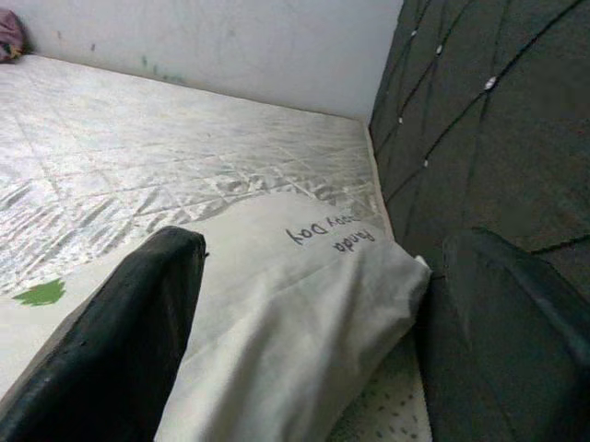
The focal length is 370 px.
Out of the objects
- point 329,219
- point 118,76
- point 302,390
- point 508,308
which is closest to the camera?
point 508,308

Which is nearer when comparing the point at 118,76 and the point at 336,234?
the point at 336,234

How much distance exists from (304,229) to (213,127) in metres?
0.688

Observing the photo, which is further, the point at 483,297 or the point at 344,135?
the point at 344,135

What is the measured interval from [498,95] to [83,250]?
615mm

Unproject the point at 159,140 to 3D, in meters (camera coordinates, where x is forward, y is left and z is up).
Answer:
(0.934, 0.335, 0.186)

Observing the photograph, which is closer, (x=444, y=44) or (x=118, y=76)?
(x=444, y=44)

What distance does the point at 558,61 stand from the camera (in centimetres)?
34.8

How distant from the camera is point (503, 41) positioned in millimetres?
453

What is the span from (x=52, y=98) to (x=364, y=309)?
104.3 centimetres

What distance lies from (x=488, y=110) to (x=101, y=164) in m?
0.729

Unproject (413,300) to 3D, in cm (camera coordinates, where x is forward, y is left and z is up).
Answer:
(48.0, -14.9, -10.8)

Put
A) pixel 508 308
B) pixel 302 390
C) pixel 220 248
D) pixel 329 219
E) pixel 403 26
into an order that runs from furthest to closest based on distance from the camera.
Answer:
1. pixel 403 26
2. pixel 329 219
3. pixel 220 248
4. pixel 302 390
5. pixel 508 308

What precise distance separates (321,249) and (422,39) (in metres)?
0.596

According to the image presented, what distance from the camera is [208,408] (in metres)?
0.272

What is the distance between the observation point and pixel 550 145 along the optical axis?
333 mm

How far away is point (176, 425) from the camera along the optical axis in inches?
10.31

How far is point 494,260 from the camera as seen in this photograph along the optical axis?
3.18 inches

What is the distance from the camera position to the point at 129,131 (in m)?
0.949

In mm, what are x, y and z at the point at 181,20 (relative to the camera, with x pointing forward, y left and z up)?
(1205, 365, 621)

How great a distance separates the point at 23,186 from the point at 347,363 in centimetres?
66.8

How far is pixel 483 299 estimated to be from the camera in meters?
0.084

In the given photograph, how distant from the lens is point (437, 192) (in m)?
0.562
